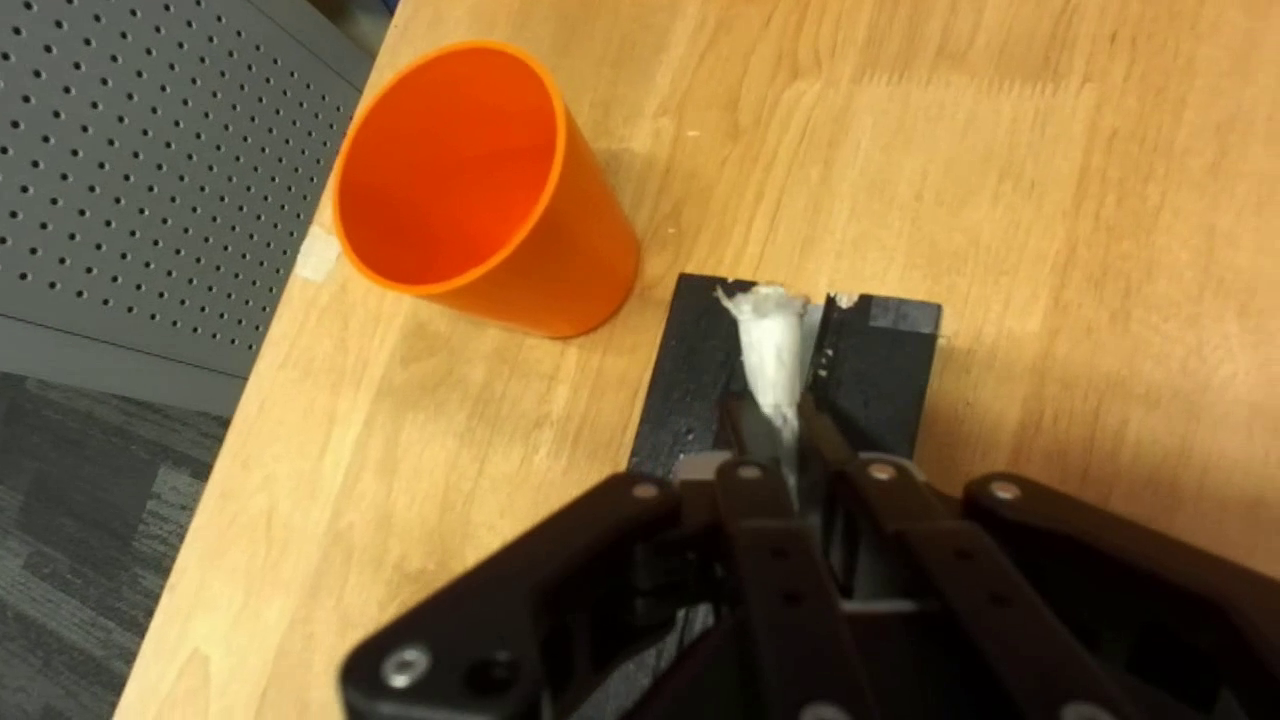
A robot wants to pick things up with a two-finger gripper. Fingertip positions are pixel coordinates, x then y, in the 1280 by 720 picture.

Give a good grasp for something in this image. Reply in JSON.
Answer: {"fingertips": [[401, 320], [584, 89]]}

